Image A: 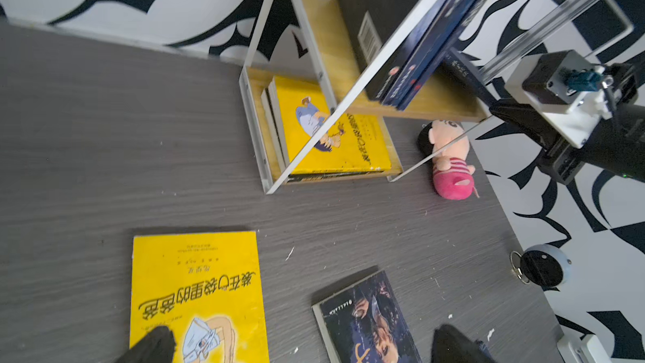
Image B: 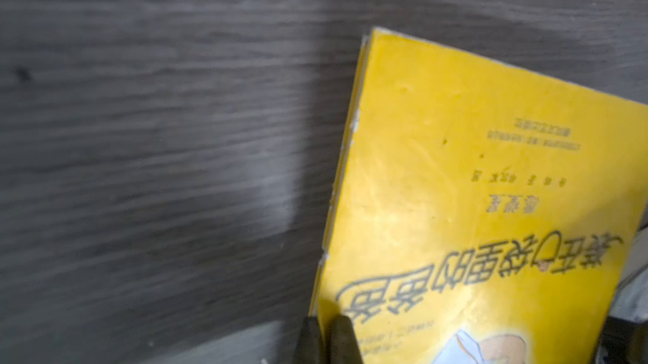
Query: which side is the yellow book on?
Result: Right
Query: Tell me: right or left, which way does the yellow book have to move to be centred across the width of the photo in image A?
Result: Right
